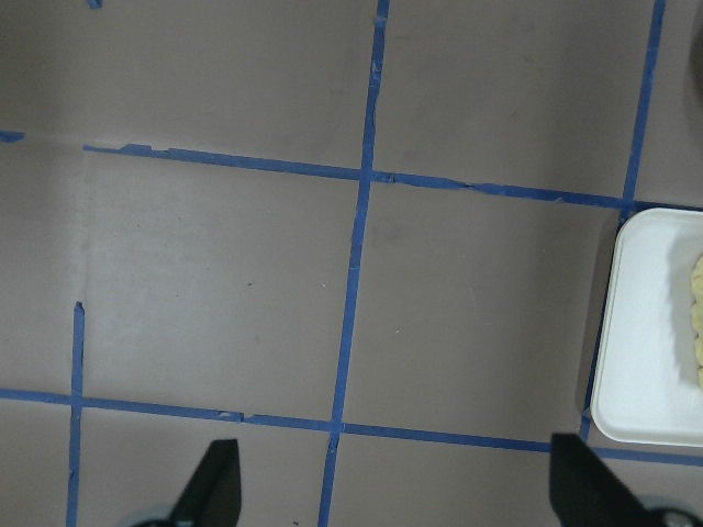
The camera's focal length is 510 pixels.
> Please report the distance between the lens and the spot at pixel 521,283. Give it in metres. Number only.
0.470
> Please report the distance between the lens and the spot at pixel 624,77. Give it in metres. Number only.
0.446
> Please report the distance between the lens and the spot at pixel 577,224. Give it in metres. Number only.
0.463
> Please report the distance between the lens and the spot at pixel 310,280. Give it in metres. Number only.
0.468
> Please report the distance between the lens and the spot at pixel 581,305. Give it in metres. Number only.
0.474
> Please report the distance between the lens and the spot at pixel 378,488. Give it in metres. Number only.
0.497
